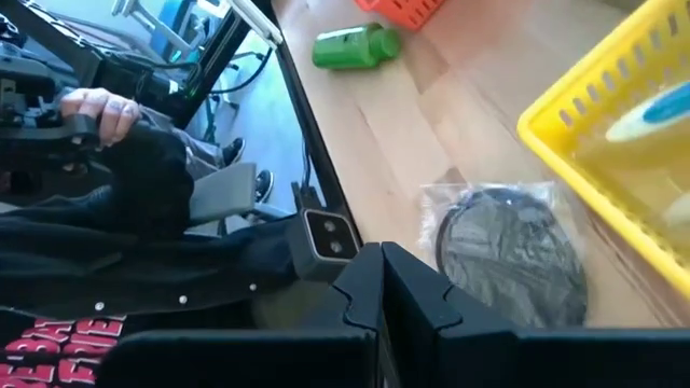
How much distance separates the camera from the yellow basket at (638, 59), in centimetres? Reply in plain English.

The estimated depth of the yellow basket at (638, 59) from the camera is 14.4 centimetres.

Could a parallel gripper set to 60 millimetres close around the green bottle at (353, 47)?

Yes

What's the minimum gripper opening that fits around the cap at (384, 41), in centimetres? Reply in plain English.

To grasp the cap at (384, 41), the gripper must open about 2.6 centimetres.

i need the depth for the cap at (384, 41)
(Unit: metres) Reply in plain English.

In camera coordinates, the cap at (384, 41) has a depth of 0.295 metres.

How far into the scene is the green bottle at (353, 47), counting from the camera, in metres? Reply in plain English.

The range from the camera to the green bottle at (353, 47) is 0.312 metres.

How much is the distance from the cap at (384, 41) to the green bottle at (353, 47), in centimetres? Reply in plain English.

distance from the cap at (384, 41) to the green bottle at (353, 47) is roughly 3.2 centimetres

